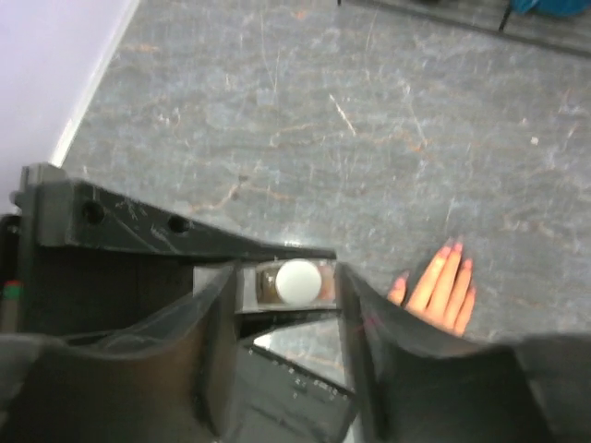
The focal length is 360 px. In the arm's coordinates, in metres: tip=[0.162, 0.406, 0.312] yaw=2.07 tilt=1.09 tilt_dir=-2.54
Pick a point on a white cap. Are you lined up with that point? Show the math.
White cap: at (297, 281)
Where the gripper would land if it went straight down: (289, 272)
Offset right in the image ≈ 0.008 m
Offset up in the image ≈ -0.006 m
Image right, in the arm's axes = (cos(yaw), sin(yaw)) = (cos(2.07), sin(2.07)) = (-0.479, 0.878)
Image up, in the arm's axes = (-sin(yaw), cos(yaw)) = (-0.878, -0.479)
Move = offset right × image right + offset up × image up = 0.008 × (-0.479, 0.878) + (-0.006) × (-0.878, -0.479) = (0.001, 0.010) m
Target = tip + move = (0.162, 0.406) + (0.001, 0.010) = (0.163, 0.416) m
Distance to move = √(0.001² + 0.010²) = 0.010 m
Lined up (within 0.02 m)? 0.010 < 0.02, so yes
